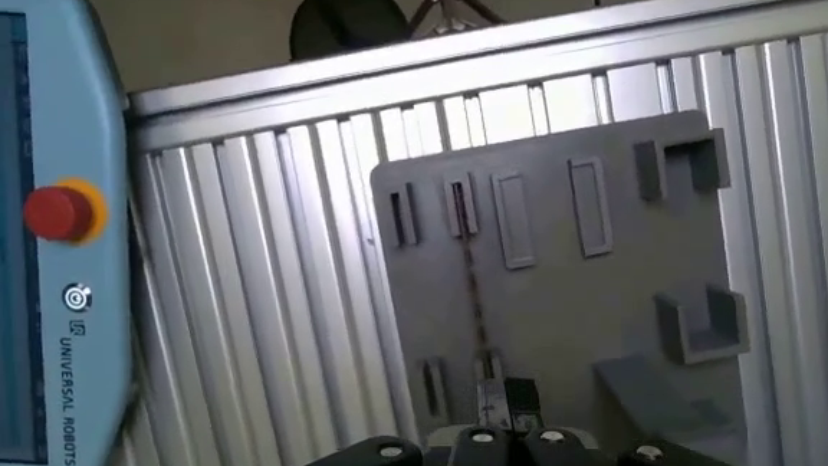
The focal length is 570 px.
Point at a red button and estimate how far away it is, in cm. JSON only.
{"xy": [55, 213], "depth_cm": 29.6}
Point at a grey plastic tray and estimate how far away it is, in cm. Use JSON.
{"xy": [611, 307], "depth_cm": 35.0}
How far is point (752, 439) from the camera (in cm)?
36.4
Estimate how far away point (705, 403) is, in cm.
35.0
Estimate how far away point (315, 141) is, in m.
0.351
